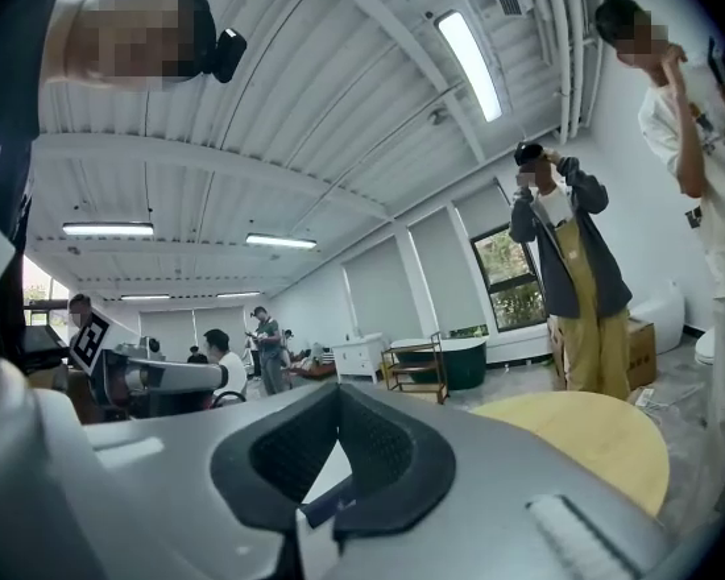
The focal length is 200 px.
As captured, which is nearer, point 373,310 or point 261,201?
point 261,201

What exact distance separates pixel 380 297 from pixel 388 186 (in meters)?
2.042

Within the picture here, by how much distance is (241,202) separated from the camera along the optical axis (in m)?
2.154

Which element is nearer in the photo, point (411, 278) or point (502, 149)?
point (502, 149)

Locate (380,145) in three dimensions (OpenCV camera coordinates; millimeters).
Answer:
(201, -1401, 1686)

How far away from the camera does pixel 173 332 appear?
3820mm

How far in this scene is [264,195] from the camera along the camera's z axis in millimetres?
2187

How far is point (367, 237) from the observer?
3.978 metres

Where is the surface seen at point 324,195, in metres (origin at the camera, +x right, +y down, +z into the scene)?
(-0.441, -1.151, 2.243)

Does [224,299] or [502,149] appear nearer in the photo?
[502,149]

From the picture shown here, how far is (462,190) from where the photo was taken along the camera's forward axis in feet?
9.026

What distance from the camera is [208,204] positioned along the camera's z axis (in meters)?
1.954

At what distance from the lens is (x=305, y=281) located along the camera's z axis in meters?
5.262

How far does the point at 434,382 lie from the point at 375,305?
1.990 meters

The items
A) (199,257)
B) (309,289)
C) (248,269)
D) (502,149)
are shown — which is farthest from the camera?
(309,289)

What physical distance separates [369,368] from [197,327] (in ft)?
15.593

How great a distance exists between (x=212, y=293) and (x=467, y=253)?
18.578ft

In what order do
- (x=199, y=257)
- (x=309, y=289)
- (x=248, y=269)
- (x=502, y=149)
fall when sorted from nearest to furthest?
1. (x=502, y=149)
2. (x=199, y=257)
3. (x=248, y=269)
4. (x=309, y=289)

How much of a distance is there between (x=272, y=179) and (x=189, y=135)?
0.910 meters

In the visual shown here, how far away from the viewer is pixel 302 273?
5102mm

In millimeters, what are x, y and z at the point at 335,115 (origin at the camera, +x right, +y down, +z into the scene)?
(-207, -1588, 1438)

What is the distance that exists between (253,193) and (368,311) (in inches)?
118.29

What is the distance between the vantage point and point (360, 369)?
3555 millimetres
